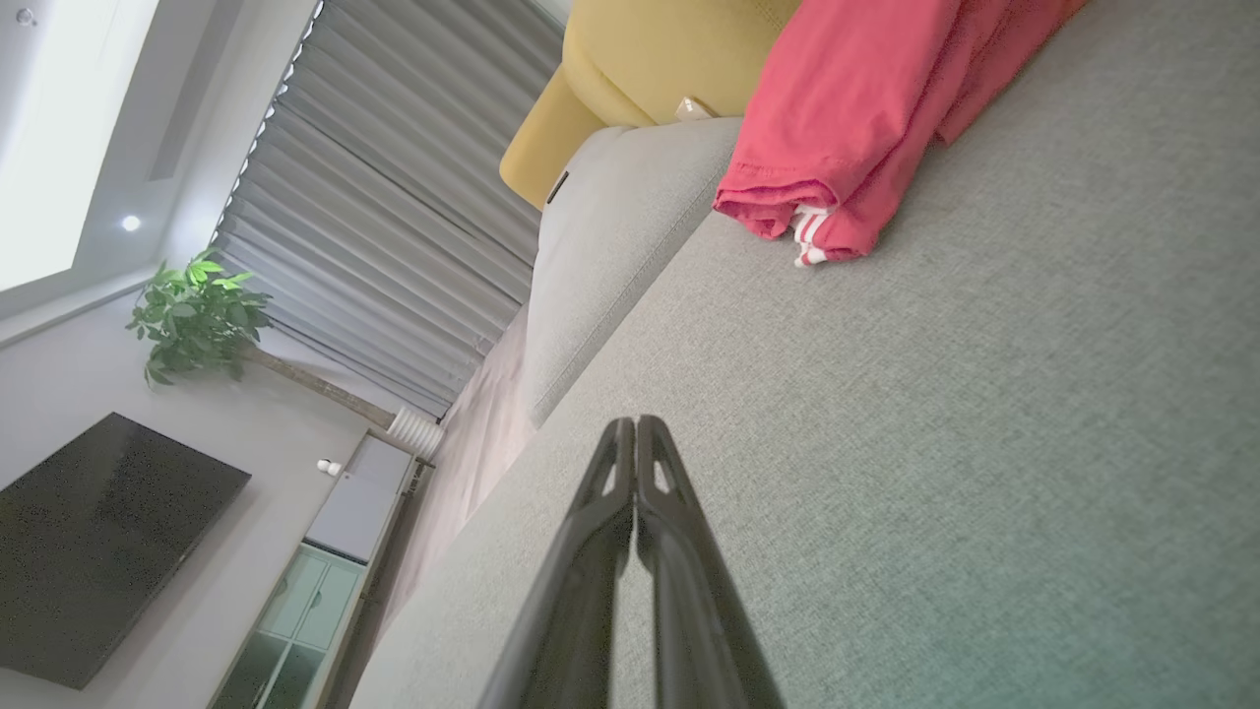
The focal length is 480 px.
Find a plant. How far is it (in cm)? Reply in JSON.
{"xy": [196, 314], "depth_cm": 281.2}
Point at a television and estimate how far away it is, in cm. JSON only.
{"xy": [88, 550], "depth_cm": 186.7}
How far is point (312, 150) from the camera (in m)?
3.286
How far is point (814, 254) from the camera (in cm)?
23.1
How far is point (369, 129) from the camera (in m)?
3.276
